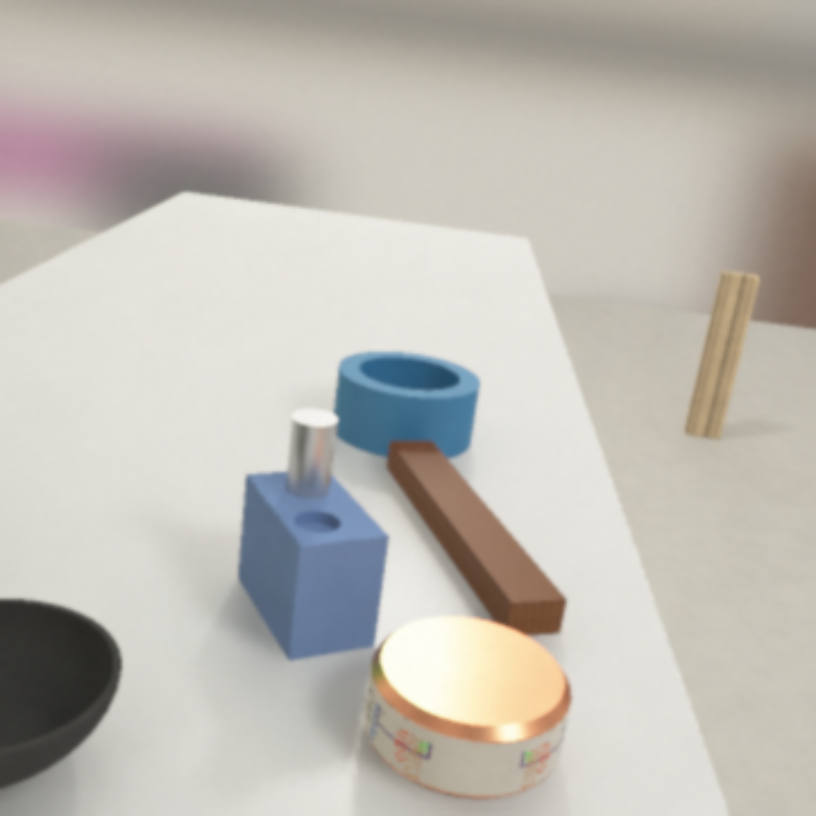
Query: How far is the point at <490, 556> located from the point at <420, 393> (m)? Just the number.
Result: 0.19
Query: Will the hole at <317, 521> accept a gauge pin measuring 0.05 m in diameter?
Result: No
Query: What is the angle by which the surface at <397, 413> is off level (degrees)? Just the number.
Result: 90
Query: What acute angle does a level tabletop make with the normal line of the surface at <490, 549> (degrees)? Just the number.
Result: 89
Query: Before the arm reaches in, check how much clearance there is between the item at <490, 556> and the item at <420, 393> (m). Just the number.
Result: 0.01
